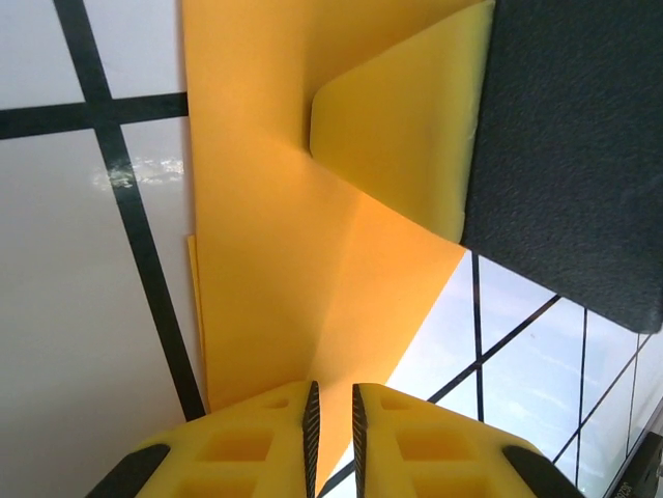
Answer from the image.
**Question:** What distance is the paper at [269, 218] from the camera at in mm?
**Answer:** ~86 mm.

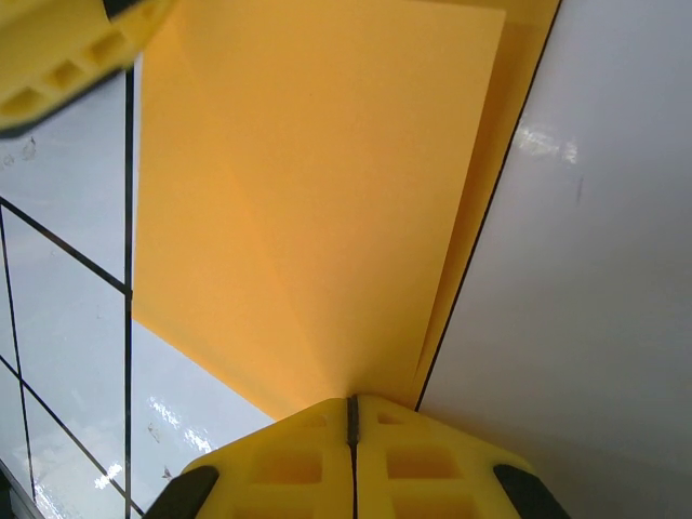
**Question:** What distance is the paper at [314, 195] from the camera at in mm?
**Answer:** ~88 mm.

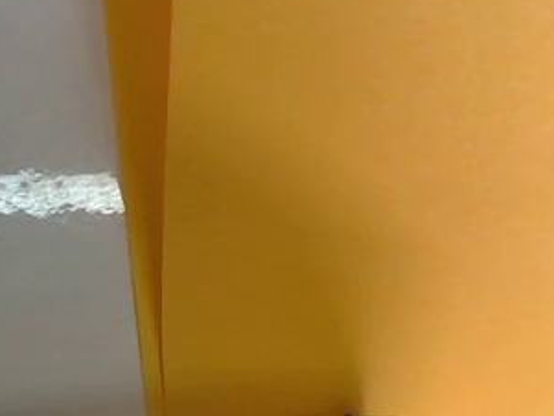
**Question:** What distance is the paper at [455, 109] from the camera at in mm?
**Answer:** ~87 mm.

